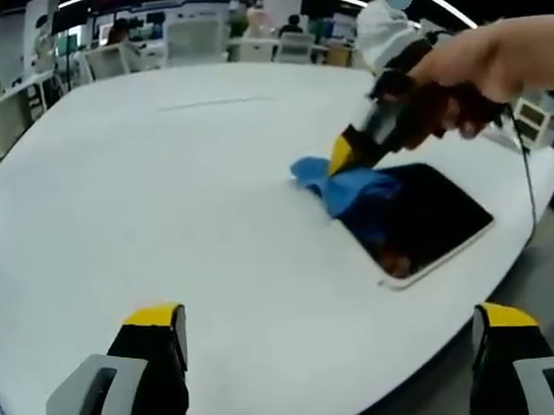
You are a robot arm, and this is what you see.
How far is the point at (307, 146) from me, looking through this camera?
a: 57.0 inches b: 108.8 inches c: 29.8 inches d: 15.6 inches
d
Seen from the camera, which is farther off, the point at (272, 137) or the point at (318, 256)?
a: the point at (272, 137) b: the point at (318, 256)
a
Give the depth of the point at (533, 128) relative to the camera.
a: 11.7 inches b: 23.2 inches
b
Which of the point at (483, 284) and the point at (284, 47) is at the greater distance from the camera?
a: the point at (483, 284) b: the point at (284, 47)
b
